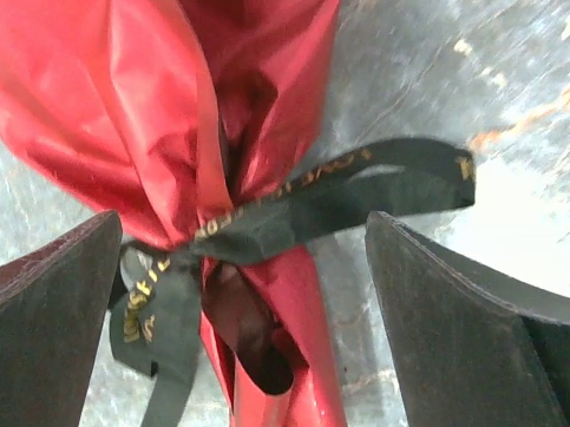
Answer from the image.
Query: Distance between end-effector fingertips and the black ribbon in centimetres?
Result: 10.0 cm
